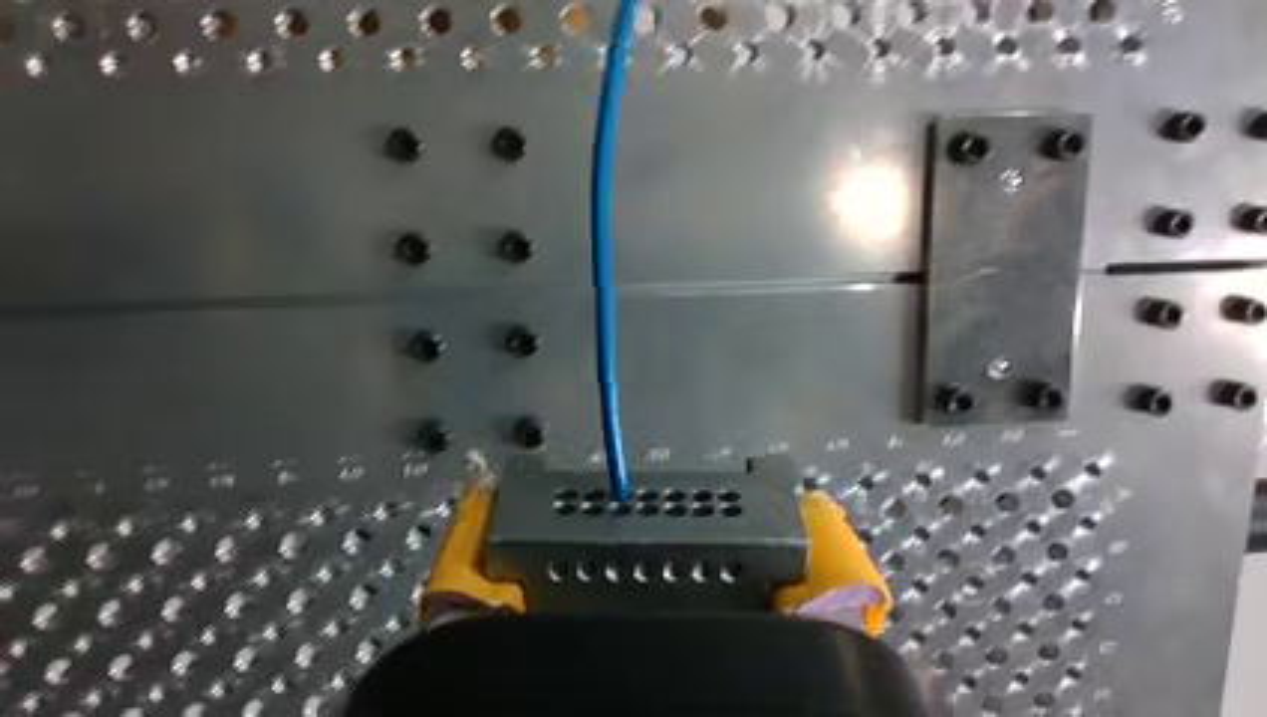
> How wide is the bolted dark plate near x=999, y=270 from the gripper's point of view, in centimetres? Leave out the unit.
5.0
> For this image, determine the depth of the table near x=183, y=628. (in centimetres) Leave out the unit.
29.7
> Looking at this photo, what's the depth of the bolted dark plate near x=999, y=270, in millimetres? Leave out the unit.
288
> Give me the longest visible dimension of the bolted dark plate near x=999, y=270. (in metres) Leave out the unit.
0.098
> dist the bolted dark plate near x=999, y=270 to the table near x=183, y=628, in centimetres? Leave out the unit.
28.9
